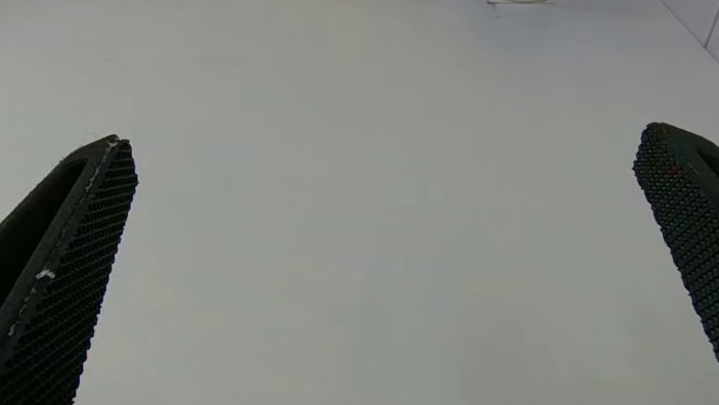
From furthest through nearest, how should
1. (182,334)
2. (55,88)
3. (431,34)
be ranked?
(431,34), (55,88), (182,334)

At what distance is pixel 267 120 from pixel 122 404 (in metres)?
0.186

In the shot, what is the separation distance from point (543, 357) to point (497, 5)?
1.045ft

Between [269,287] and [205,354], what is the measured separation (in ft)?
0.133

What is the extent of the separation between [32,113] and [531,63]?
0.308m

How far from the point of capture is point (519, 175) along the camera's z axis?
0.345 m

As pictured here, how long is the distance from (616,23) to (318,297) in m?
0.329

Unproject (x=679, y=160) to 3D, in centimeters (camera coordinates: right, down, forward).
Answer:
(5.4, -0.7, 11.3)

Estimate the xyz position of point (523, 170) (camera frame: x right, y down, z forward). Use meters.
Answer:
(0.084, -0.017, 0.348)

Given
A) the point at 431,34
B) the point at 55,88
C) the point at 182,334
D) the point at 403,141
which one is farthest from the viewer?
the point at 431,34

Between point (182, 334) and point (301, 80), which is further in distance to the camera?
point (301, 80)

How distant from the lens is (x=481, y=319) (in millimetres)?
273

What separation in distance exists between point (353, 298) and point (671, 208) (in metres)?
0.176

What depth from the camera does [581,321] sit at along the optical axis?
27.3cm

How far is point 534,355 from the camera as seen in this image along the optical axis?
260mm

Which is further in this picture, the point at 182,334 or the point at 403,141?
the point at 403,141

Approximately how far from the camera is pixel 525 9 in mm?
494

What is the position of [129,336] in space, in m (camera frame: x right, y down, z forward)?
(-0.091, 0.053, 0.261)

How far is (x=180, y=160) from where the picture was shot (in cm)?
34.7

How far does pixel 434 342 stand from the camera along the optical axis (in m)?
0.264

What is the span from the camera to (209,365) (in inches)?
9.95

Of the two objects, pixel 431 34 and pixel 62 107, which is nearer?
pixel 62 107

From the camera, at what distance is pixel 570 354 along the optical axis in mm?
261
